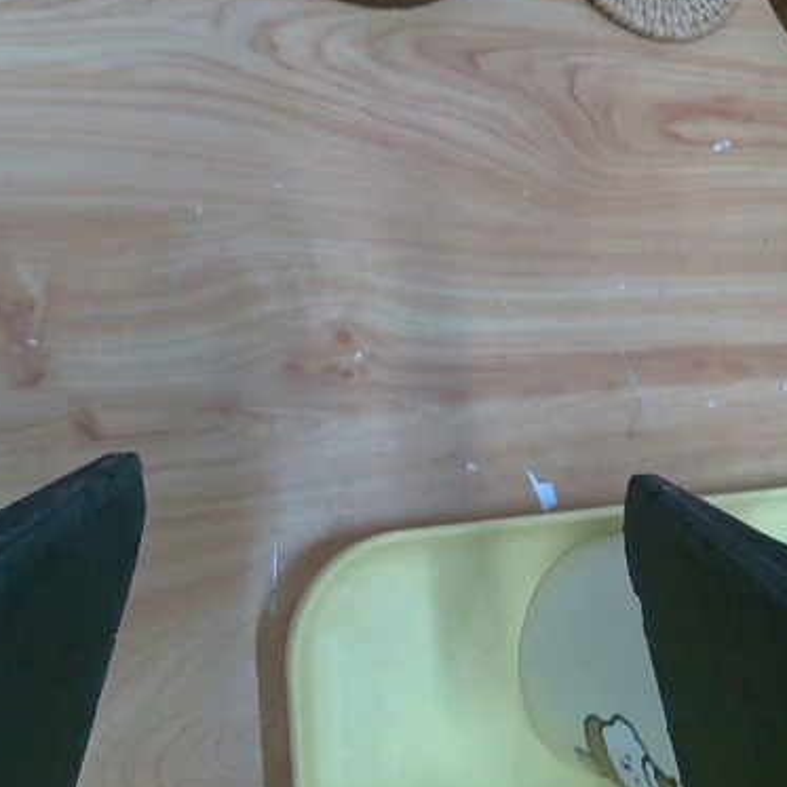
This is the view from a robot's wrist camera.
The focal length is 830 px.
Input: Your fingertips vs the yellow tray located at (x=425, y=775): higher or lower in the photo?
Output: In the photo, the fingertips appear higher than the yellow tray located at (x=425, y=775).
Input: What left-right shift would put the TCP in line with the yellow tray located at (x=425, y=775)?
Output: Roughly 1.3 centimeters to the right for the yellow tray located at (x=425, y=775).
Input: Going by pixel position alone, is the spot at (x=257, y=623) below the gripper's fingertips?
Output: Yes.
